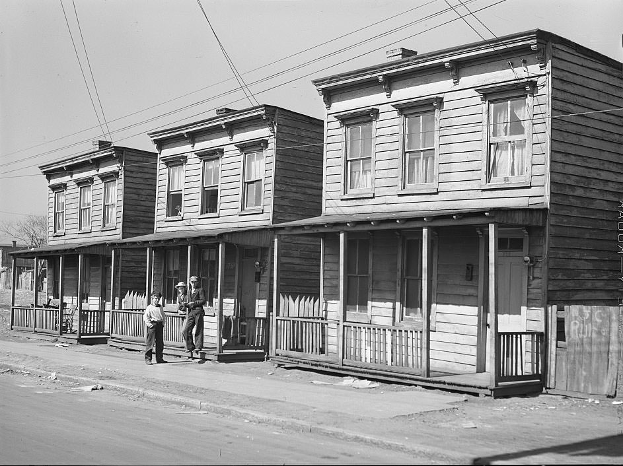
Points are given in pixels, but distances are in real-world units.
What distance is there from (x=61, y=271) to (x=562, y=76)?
20.6 m

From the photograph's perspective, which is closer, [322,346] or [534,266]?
[534,266]

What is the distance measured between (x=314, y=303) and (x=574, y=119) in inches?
307

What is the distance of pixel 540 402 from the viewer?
12758mm

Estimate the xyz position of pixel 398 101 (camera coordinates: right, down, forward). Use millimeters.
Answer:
(2062, -3116, 17219)

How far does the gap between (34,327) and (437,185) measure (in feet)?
62.9

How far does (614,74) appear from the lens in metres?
15.6

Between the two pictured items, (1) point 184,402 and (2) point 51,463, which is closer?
(2) point 51,463

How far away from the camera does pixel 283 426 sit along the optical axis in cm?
1041

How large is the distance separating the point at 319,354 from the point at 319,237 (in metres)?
4.52

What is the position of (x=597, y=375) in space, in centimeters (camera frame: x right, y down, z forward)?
(507, 253, 1290)

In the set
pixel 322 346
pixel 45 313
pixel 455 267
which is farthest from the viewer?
pixel 45 313

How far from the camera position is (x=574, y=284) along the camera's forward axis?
14.5 meters

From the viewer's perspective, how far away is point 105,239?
95.8 ft

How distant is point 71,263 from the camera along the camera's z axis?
103 feet

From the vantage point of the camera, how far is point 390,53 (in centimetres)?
1841

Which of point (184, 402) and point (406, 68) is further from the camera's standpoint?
point (406, 68)

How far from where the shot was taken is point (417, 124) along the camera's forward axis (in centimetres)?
1692

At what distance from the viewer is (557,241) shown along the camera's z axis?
1408cm

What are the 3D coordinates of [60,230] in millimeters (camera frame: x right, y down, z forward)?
(-11269, -133, 32688)

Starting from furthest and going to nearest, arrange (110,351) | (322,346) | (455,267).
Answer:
1. (110,351)
2. (322,346)
3. (455,267)

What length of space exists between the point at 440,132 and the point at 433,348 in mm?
4795

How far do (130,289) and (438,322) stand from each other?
1565 cm
